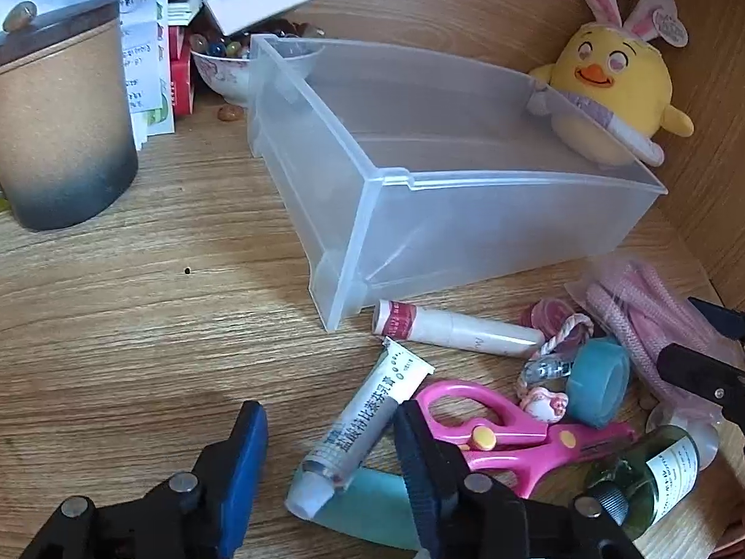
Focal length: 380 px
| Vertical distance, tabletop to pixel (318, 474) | 0.016 m. |
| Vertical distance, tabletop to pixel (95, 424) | 0.000 m. |
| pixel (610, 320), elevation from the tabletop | 0.025 m. |
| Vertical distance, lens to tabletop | 0.134 m. |
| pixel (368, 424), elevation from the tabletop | 0.017 m. |
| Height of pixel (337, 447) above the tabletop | 0.017 m. |
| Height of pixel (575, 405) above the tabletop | 0.017 m. |
